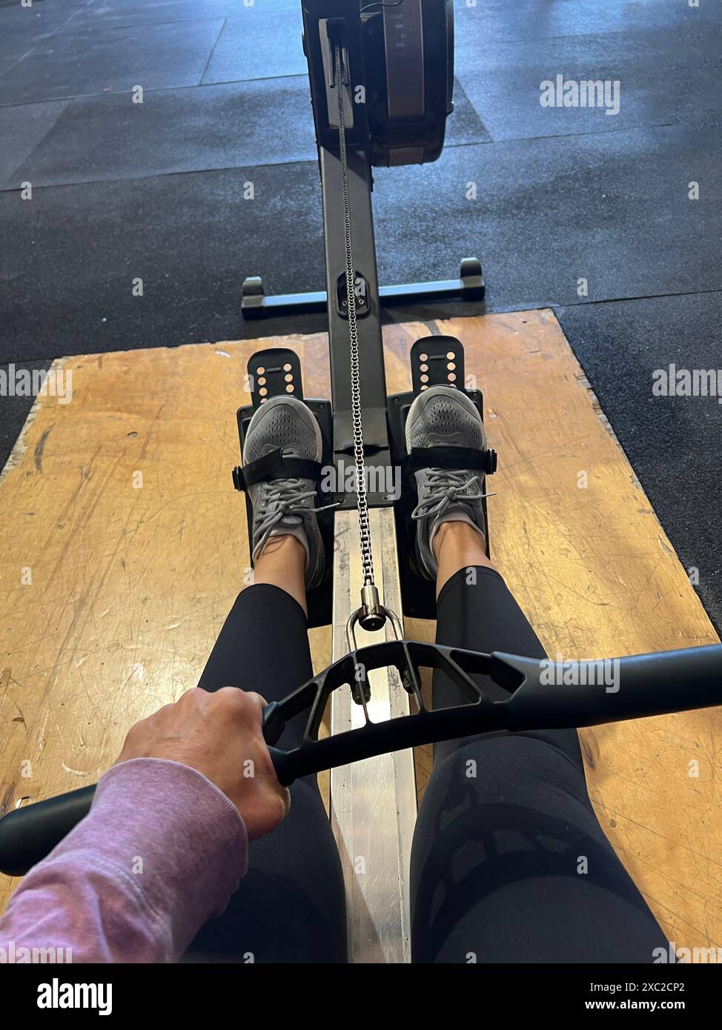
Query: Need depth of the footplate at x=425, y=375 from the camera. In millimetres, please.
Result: 1165 mm from the camera.
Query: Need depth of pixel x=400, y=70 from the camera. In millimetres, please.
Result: 1165 mm from the camera.
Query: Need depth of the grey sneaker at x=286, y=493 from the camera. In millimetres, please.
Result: 1044 mm from the camera.
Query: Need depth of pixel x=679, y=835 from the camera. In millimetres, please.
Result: 912 mm from the camera.
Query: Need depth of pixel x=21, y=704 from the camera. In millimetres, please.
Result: 1066 mm from the camera.
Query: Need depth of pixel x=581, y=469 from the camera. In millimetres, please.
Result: 1281 mm from the camera.
